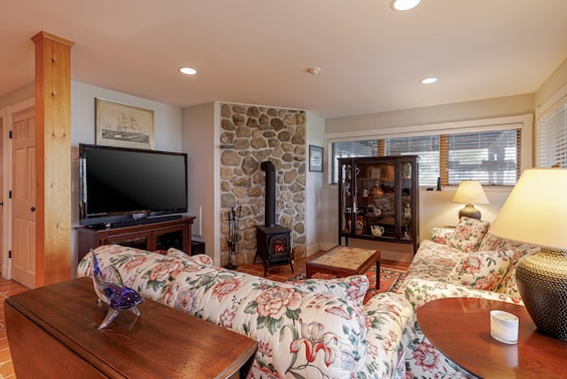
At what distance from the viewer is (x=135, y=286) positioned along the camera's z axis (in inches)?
48.2

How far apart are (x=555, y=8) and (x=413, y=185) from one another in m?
2.43

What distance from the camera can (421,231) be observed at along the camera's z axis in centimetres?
419

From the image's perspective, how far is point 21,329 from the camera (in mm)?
1074

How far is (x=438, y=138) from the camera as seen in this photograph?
13.4 feet

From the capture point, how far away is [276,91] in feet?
11.3

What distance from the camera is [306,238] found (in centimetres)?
452

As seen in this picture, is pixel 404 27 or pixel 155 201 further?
pixel 155 201

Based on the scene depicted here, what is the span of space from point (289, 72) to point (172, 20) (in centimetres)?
123

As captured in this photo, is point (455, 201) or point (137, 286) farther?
point (455, 201)

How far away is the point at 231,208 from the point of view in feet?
13.2

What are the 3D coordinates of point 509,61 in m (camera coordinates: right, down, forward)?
(2.04, -1.16, 2.55)

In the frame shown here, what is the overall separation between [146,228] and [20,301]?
216cm

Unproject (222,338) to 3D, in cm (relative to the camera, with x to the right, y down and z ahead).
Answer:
(-18, 43, 84)

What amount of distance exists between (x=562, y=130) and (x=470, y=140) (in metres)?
1.24

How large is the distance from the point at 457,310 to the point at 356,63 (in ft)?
6.98

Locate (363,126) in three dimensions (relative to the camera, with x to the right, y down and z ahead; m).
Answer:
(1.30, -1.02, 4.60)

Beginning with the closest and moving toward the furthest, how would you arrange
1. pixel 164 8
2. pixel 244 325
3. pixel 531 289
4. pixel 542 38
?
pixel 244 325 < pixel 531 289 < pixel 164 8 < pixel 542 38

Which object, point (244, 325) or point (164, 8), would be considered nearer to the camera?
point (244, 325)

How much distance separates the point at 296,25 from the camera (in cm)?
196

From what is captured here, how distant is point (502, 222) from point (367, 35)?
1.58 meters

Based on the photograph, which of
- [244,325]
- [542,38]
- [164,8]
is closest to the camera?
[244,325]

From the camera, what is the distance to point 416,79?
3014 millimetres
